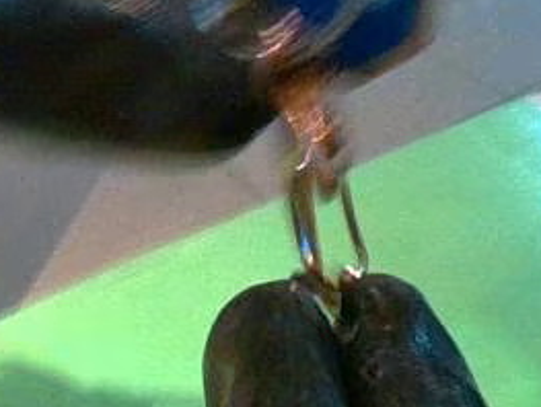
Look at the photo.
Input: Quick one: depth of the spot at x=511, y=331 (centimetres)?
Output: 37.4 cm
Input: Along the optical axis, what's the offset from the spot at x=408, y=389 to the spot at x=171, y=319 (centimetres)?
Output: 30.1 cm
Input: Could you estimate how much farther the spot at x=478, y=220 is from the camera than the spot at x=169, y=354 (centimetres)?
Output: 7.8 cm
